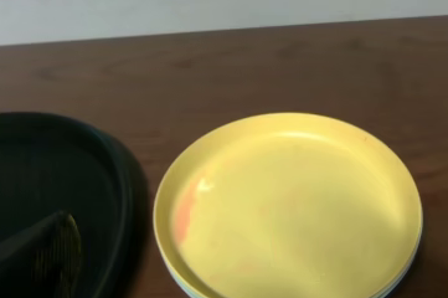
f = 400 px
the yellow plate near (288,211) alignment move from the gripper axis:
Right: 1.6 cm / down: 13.4 cm.
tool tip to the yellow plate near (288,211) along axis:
16.4 cm.
